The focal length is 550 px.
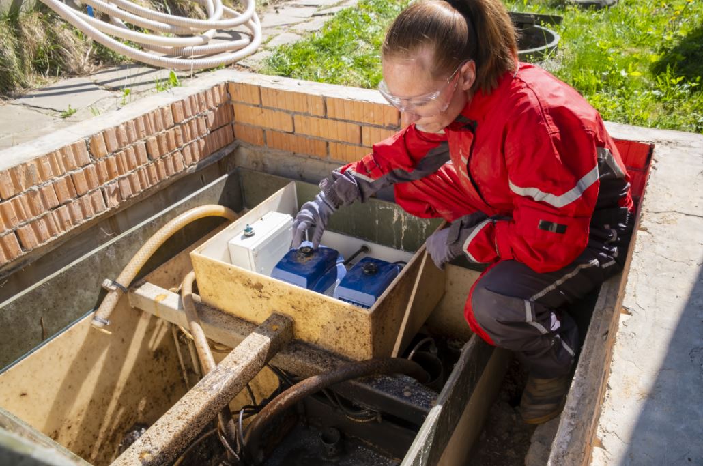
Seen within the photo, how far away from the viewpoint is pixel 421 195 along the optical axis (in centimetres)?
285

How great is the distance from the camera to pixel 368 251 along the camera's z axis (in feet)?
11.5

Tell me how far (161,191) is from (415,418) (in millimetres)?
2029

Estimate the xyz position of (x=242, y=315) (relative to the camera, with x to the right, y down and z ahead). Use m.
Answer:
(-0.58, 0.44, 2.90)

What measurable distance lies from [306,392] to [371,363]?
32 centimetres

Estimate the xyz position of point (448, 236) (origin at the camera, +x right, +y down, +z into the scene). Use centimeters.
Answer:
(42, 1, 238)

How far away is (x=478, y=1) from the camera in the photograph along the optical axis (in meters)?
1.89

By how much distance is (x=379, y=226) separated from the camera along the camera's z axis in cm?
340

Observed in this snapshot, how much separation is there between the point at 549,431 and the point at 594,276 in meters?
0.91

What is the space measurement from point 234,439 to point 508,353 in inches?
60.2

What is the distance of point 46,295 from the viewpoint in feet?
9.11

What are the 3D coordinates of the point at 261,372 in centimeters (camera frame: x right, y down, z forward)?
(-58, 89, 348)

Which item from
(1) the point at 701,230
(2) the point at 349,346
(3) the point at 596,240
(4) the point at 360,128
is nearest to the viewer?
(1) the point at 701,230

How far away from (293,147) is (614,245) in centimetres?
205

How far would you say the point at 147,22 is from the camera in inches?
150

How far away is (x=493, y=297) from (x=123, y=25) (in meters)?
3.38

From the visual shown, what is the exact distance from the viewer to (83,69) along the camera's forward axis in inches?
164

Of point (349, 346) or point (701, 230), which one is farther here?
point (349, 346)

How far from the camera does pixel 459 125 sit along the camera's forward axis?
82.6 inches

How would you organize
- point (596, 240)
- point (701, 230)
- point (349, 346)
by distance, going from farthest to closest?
1. point (349, 346)
2. point (596, 240)
3. point (701, 230)

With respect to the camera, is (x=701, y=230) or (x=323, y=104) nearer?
(x=701, y=230)

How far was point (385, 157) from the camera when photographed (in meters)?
2.72

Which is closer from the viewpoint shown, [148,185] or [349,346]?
[349,346]
